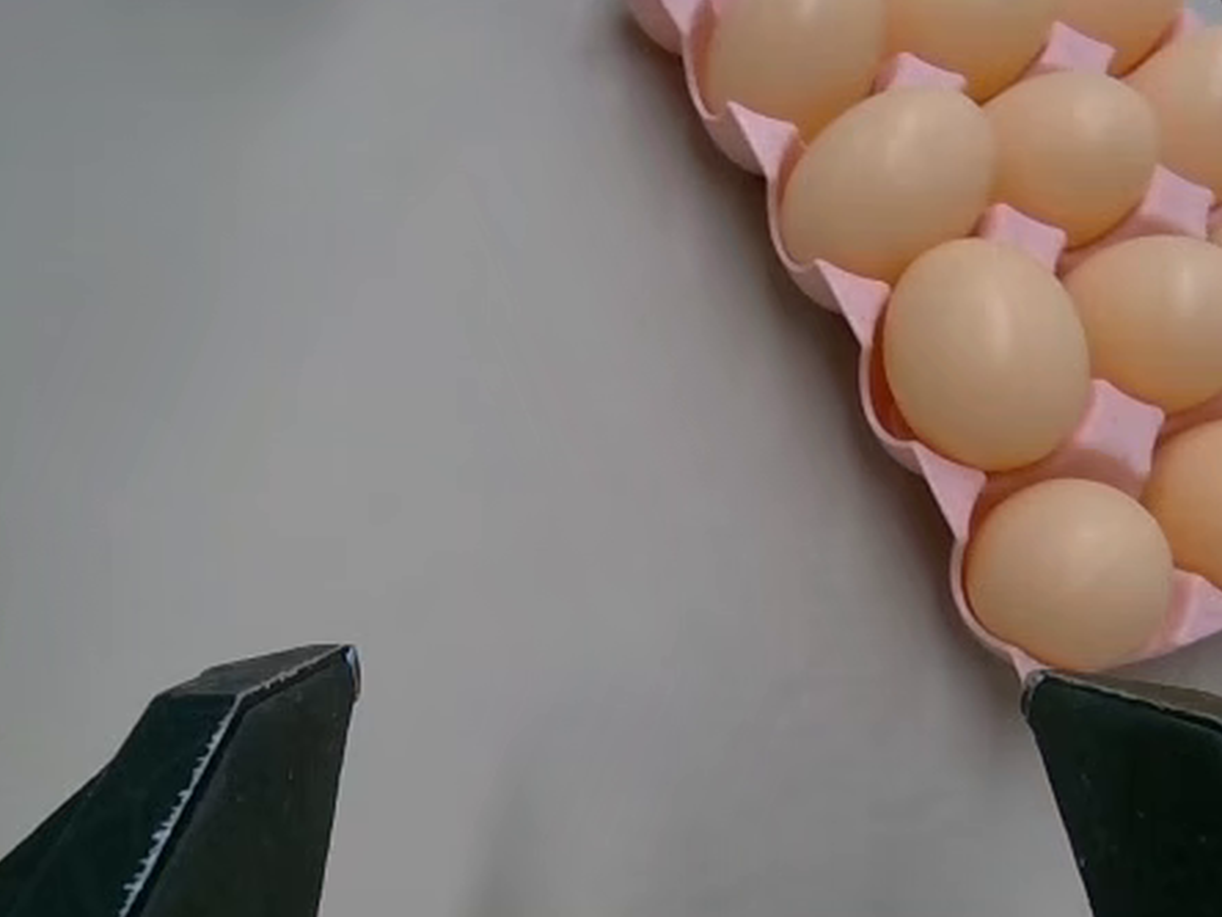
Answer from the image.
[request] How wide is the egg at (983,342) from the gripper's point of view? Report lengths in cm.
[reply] 3.7 centimeters
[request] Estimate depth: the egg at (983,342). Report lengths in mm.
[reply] 214 millimeters
